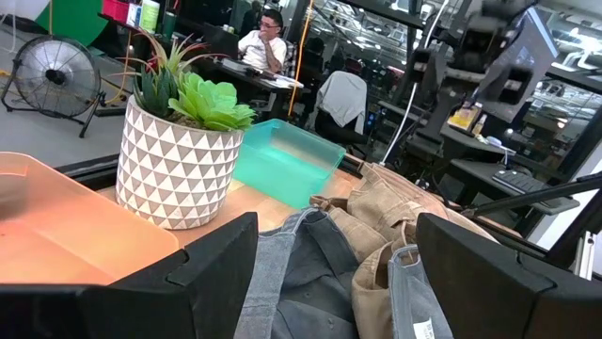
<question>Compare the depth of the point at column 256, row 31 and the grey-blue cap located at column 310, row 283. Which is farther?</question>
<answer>The point at column 256, row 31</answer>
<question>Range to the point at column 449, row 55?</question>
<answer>55.0 cm</answer>
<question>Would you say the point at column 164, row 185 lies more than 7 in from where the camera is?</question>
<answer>Yes</answer>
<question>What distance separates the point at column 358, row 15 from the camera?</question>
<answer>361.8 cm</answer>
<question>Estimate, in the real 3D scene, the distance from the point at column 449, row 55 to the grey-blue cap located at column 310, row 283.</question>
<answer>47.7 cm</answer>
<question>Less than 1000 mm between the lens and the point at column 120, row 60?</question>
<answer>No</answer>
